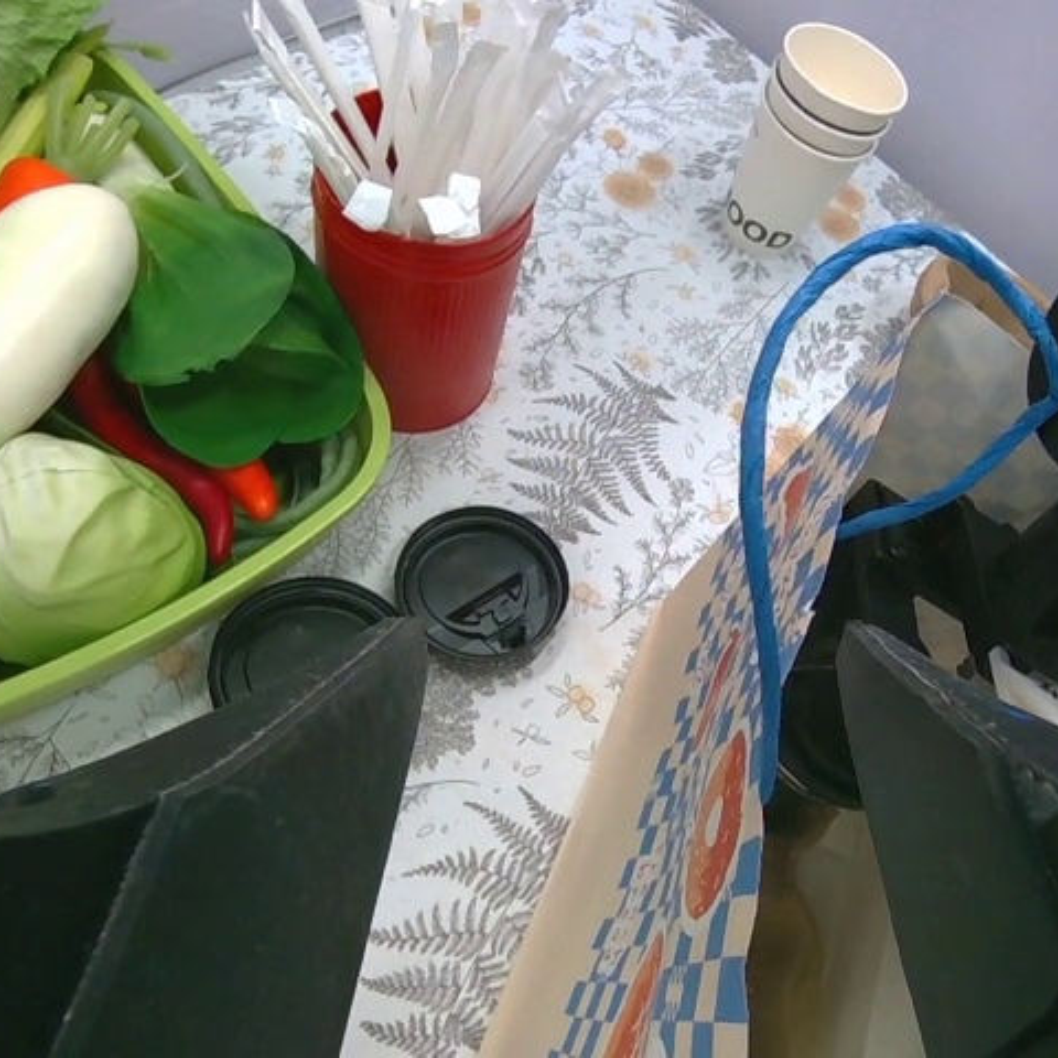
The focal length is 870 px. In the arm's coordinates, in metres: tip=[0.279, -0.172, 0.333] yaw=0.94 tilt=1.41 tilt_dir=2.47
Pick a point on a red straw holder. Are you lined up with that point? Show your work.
Red straw holder: at (428, 303)
Going straight down, the gripper lands at: (445, 888)
Error right in the picture: about -0.050 m
Error up in the picture: about 0.245 m
Picture right, in the arm's axes = (cos(yaw), sin(yaw)) = (cos(0.94), sin(0.94)) = (0.590, 0.808)
Picture up, in the arm's axes = (-sin(yaw), cos(yaw)) = (-0.808, 0.590)
Move = error right * picture right + error up * picture up = -0.050 * (0.590, 0.808) + 0.245 * (-0.808, 0.590) = (-0.227, 0.104) m
Target = tip + move = (0.279, -0.172) + (-0.227, 0.104) = (0.052, -0.068) m
Length of the move = sqrt((-0.227)^2 + 0.104^2) = 0.250 m
Lined up (within 0.02 m)? 0.250 >= 0.02, so no
